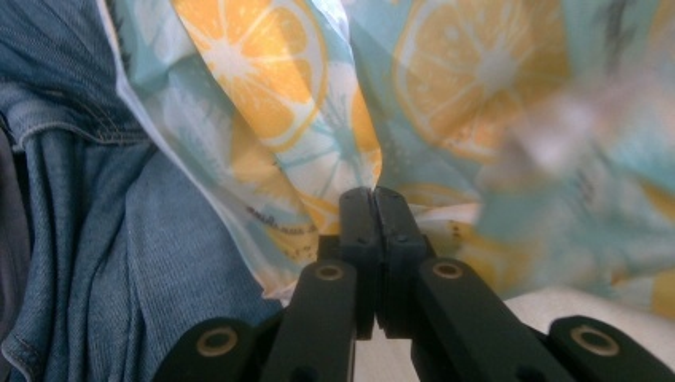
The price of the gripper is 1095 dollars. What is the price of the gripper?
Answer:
1095 dollars
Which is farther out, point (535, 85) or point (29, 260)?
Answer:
point (29, 260)
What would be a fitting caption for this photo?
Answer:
A black robotic gripper pinches a citrus-print sheet or bag beside some blue denim.
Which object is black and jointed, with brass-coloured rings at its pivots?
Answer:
A gripper
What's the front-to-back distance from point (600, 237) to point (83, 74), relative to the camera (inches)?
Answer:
4.0
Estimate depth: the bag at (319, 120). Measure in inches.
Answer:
4.2
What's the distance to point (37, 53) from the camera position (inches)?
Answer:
8.3
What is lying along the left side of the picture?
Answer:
Blue denim clothing
